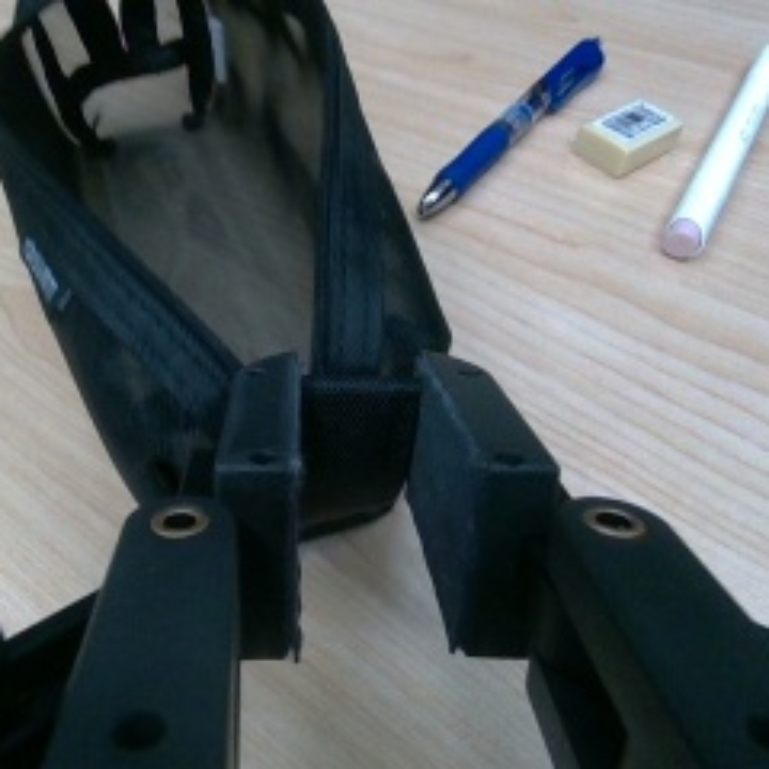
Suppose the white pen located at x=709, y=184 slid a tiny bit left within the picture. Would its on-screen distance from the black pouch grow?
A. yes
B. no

B

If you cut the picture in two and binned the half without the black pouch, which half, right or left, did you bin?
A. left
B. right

B

